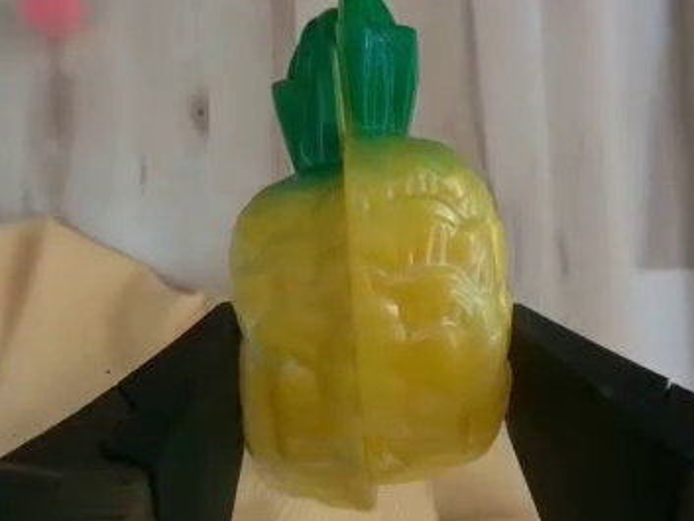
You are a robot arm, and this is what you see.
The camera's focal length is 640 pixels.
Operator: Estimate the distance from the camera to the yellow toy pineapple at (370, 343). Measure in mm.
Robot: 87
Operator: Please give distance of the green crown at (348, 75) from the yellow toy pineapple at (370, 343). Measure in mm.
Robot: 42
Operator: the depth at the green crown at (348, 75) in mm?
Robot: 99
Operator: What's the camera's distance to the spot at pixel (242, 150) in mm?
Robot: 315
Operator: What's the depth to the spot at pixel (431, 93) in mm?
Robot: 329
